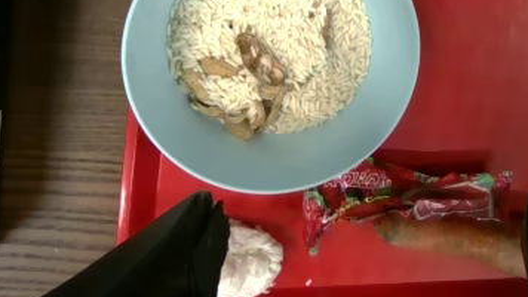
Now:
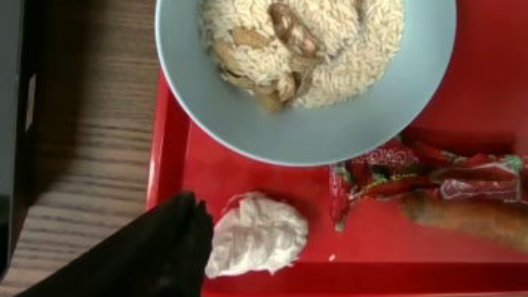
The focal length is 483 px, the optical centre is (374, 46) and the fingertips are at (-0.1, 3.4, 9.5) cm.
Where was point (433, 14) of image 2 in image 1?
[398, 38]
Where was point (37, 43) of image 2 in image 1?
[2, 81]
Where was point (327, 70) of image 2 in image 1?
[297, 97]
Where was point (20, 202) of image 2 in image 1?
out of view
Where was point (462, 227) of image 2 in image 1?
[436, 247]
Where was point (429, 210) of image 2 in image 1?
[403, 230]
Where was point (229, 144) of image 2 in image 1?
[198, 175]
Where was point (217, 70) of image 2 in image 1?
[187, 100]
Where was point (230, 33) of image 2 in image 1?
[199, 63]
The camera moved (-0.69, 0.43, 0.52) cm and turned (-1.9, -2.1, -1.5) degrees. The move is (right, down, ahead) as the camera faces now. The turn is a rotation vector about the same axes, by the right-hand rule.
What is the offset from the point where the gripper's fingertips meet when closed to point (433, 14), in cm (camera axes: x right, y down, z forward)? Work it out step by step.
In image 1: (398, 38)
Lens distortion: small
With the camera's turn undone = (398, 38) rotated by (1.9, 2.1, 1.5) degrees = (416, 23)
Shift in x = 416 - 433 = -17 px
Pixels from centre = 416 - 374 = 42 px
Depth = (focal length * move right - pixels from centre * move ahead) / shift = (483 * (-0.69) - 42 * 0.52) / (-17) = (-333.27 - 21.84) / (-17) = -355.11 / (-17) = 20.9 cm
Right of the camera = (x - centre x) * depth / focal length = (433 - 374) * 20.9 / 483 = 2.6 cm
Down from the camera = (y - centre y) * depth / focal length = (14 - 46) * 20.9 / 483 = -1.4 cm
Offset = (right, down, depth) - fingertips = (2.6, -1.4, 20.9) - (-0.1, 3.4, 9.5) = (2.7, -4.8, 11.4) cm
Between the fingers? no
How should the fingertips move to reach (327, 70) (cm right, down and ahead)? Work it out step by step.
In image 1: (297, 97)
Lens distortion: small
With the camera's turn undone = (297, 97) rotated by (1.9, 2.1, 1.5) degrees = (314, 79)
Shift in x = 314 - 327 = -13 px
Pixels from centre = 314 - 374 = -60 px
Depth = (focal length * move right - pixels from centre * move ahead) / shift = (483 * (-0.69) - (-60) * 0.52) / (-13) = (-333.27 - (-31.2)) / (-13) = -302.07 / (-13) = 23.2 cm
Right of the camera = (x - centre x) * depth / focal length = (327 - 374) * 23.2 / 483 = -2.3 cm
Down from the camera = (y - centre y) * depth / focal length = (70 - 46) * 23.2 / 483 = 1.2 cm
Offset = (right, down, depth) - fingertips = (-2.3, 1.2, 23.2) - (-0.1, 3.4, 9.5) = (-2.2, -2.2, 13.7) cm
Between the fingers? no
